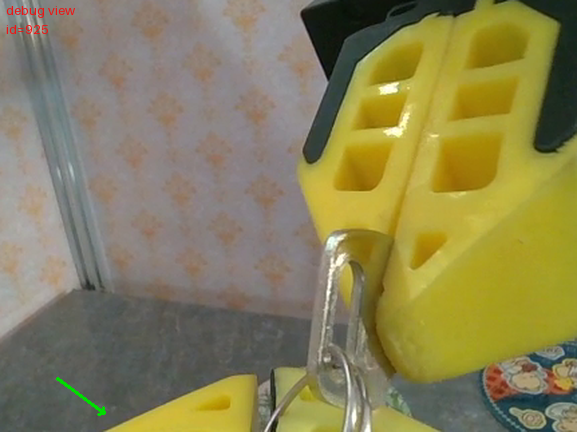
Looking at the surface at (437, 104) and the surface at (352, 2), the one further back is the surface at (352, 2).
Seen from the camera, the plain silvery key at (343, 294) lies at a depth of 7.6 cm.
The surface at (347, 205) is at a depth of 9.0 cm.
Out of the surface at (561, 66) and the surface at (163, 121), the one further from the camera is the surface at (163, 121).
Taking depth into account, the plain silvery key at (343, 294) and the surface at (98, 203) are 85.5 cm apart.
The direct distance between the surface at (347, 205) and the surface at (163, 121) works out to 71.4 cm.
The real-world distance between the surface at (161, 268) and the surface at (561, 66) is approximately 84.5 cm.
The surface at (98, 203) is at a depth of 86.7 cm.
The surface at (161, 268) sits 87.8 cm from the camera.
